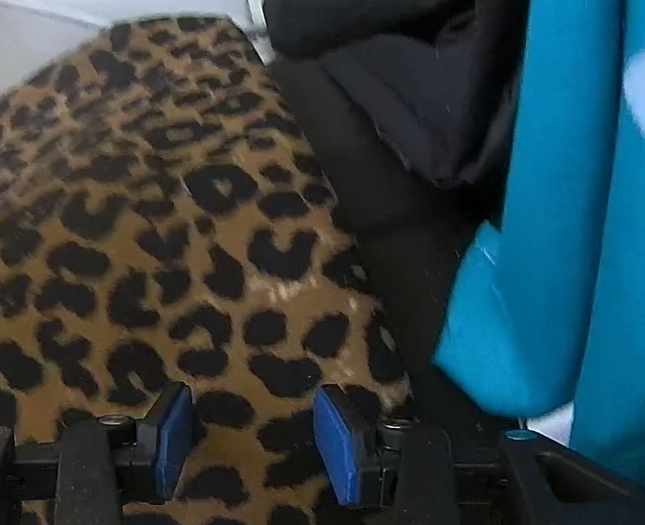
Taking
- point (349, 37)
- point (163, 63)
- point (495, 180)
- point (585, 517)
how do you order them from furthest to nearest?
1. point (349, 37)
2. point (163, 63)
3. point (495, 180)
4. point (585, 517)

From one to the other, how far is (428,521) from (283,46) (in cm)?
31.2

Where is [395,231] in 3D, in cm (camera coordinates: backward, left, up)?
(-21.8, -2.8, 1.2)

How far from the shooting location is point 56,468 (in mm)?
80

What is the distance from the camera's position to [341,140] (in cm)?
26.5

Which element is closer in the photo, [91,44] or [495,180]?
[495,180]

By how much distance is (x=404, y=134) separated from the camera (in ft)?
0.780

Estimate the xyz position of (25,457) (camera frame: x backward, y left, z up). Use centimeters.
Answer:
(-7.9, 4.8, -3.3)

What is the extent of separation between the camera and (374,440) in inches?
3.74

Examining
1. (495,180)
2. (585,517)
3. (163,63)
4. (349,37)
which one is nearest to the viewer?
(585,517)

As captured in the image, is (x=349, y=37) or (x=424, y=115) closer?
(x=424, y=115)

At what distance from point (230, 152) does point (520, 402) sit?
0.138m

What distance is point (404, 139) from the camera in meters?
0.236

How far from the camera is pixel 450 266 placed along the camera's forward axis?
20.4cm

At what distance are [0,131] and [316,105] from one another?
0.172 meters

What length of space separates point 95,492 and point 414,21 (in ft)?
1.027

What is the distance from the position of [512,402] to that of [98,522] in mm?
125

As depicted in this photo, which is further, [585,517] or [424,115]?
[424,115]

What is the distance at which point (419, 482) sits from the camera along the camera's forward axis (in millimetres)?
75

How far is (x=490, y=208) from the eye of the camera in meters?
0.218

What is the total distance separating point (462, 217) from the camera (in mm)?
221

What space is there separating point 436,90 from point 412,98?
0.012 meters

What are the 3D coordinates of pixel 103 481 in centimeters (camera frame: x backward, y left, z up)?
(-7.1, 3.0, -3.1)
